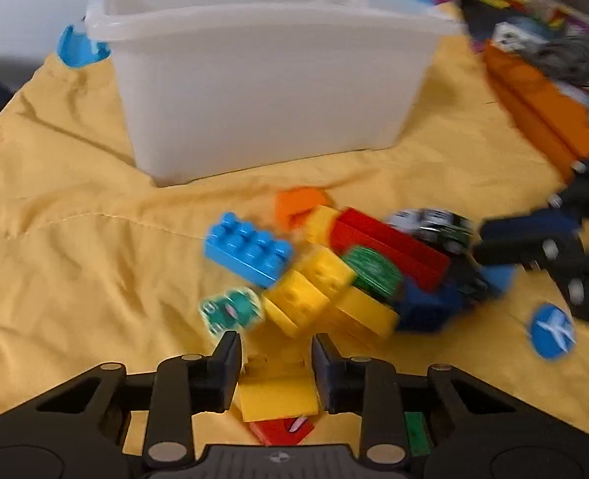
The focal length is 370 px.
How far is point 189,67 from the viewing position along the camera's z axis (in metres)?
0.189

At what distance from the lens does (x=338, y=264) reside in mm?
203

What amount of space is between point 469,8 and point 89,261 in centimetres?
72.6

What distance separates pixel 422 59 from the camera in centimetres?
25.4

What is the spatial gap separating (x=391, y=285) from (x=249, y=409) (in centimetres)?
10.1

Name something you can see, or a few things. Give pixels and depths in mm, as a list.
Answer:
- round blue disc (550, 335): 196 mm
- yellow brick (279, 390): 144 mm
- red brick (280, 432): 144 mm
- small toy car (429, 224): 232 mm
- blue brick (249, 249): 201 mm
- white plastic bin (265, 71): 214 mm

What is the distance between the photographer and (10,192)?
227 mm

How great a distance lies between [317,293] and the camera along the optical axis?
18.8 cm

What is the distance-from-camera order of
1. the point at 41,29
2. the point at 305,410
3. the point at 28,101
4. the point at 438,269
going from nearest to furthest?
the point at 305,410 → the point at 438,269 → the point at 28,101 → the point at 41,29

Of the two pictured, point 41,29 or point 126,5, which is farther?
point 41,29

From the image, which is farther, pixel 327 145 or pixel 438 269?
pixel 327 145

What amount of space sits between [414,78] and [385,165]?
0.264 ft

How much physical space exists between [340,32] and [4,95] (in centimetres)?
66.2

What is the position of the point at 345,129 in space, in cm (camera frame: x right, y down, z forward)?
(4.1, -8.9, 28.9)

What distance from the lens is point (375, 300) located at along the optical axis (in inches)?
7.78

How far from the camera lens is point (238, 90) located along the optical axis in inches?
8.58

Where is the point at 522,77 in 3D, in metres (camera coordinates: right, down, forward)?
(0.307, -0.220, 0.395)

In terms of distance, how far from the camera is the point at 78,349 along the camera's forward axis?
0.162 m
